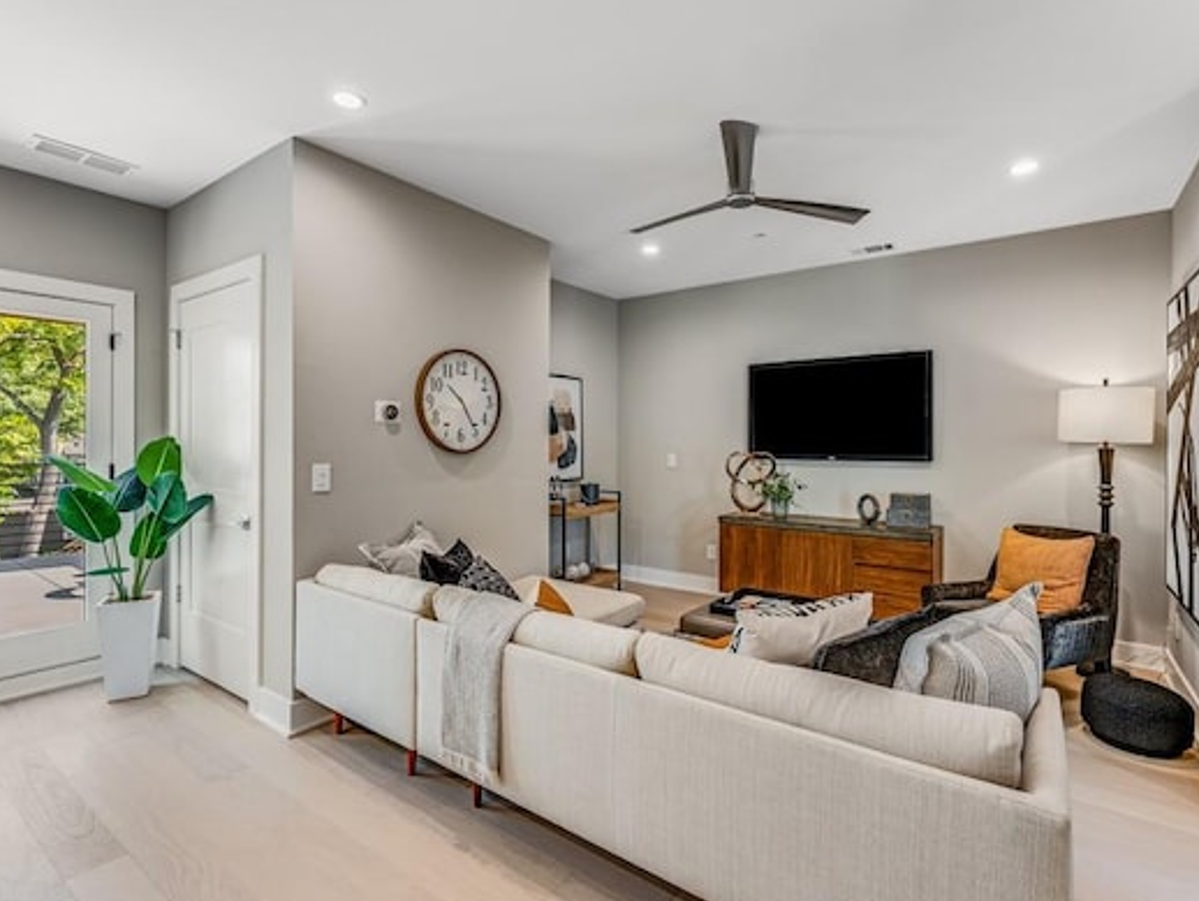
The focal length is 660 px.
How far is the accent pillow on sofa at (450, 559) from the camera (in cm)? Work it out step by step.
Endpoints: (420, 559), (474, 559)
Real size ~ 23.4 cm
Size in the image = 474 - 420 = 54 px
Distance from the camera = focal length * real size / size in the image = 660 * 23.4 / 54 = 286.0 cm
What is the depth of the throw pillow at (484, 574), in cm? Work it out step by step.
Endpoints: (468, 562), (517, 600)
Real size ~ 26.4 cm
Size in the image = sqrt((517 - 468)**2 + (600 - 562)**2) = 62 px
Distance from the camera = focal length * real size / size in the image = 660 * 26.4 / 62 = 281.0 cm
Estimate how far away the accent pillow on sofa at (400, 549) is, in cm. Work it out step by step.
Endpoints: (369, 565), (437, 539)
Real size ~ 34.5 cm
Size in the image = sqrt((437 - 369)**2 + (565 - 539)**2) = 73 px
Distance from the camera = focal length * real size / size in the image = 660 * 34.5 / 73 = 311.9 cm
